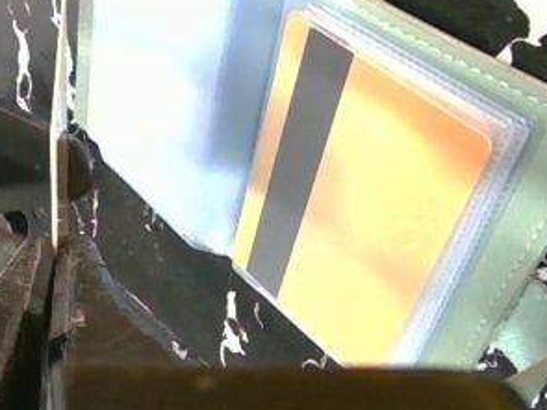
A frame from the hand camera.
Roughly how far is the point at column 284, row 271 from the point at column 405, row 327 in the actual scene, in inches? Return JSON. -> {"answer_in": 1.5}
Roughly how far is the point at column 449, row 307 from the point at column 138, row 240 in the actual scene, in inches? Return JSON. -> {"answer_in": 5.5}
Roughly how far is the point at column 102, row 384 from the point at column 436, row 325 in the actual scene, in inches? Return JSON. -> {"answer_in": 6.8}
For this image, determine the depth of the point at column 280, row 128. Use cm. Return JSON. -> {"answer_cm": 20.7}
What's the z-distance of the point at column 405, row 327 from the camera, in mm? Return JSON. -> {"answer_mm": 206}
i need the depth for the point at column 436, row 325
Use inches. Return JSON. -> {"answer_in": 7.9}
